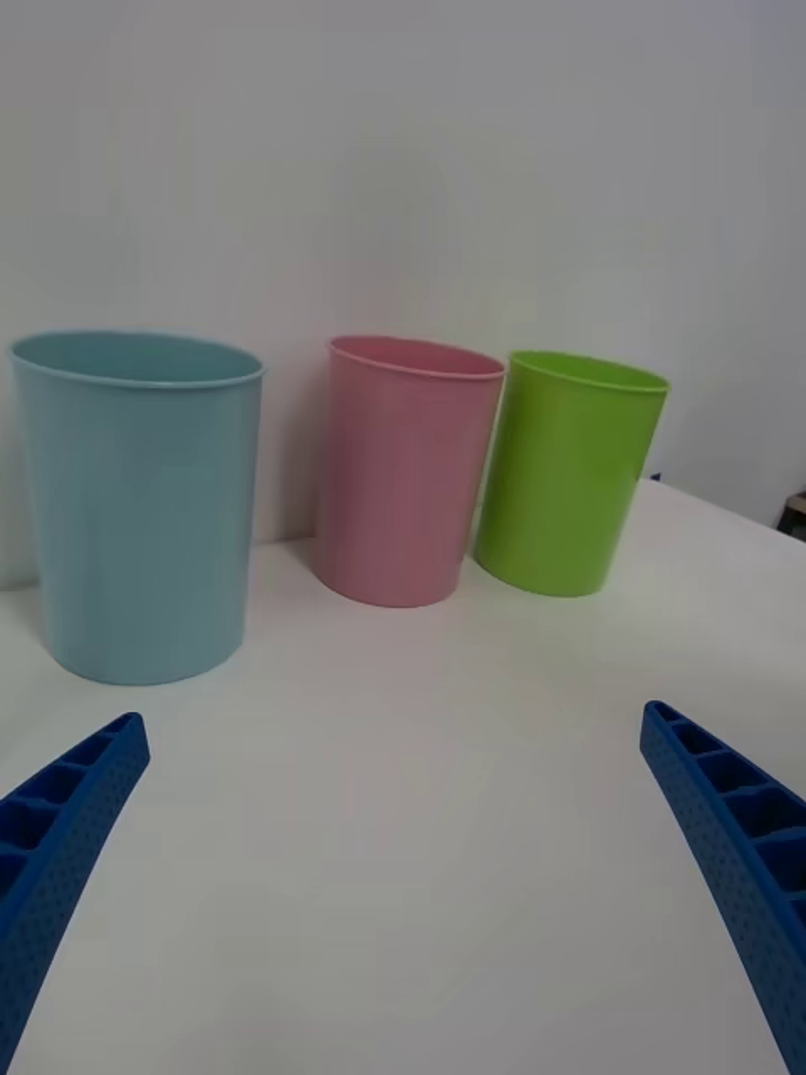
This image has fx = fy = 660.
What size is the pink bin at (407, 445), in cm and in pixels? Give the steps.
Physical size: about 26.3 cm
Opposite edges: (392, 604), (418, 342)
Size in pixels = sqrt((418 - 392)^2 + (604 - 342)^2) = 263 px
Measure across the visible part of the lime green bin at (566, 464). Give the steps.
Physical size: about 26.8 cm
Opposite edges: (548, 593), (592, 358)
Size in pixels = sqrt((592 - 548)^2 + (593 - 358)^2) = 239 px
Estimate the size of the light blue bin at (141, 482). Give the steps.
Physical size: about 26.4 cm
Opposite edges: (115, 683), (138, 334)
Size in pixels = sqrt((138 - 115)^2 + (683 - 334)^2) = 350 px
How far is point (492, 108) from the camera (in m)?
0.64
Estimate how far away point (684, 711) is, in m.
0.53
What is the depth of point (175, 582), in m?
0.45
